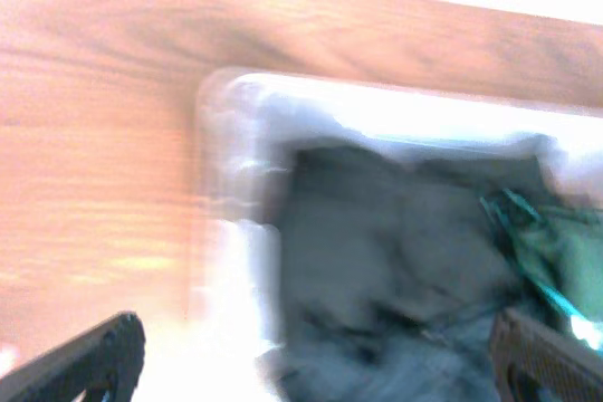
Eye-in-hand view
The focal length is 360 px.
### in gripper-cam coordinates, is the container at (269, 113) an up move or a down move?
Up

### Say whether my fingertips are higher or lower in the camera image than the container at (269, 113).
Lower

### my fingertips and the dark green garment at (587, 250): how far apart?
Around 11.1 in

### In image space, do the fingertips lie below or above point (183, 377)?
Above

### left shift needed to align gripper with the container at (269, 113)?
Yep

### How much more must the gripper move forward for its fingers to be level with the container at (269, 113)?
Around 7.4 in

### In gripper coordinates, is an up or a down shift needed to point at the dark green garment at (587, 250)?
Down

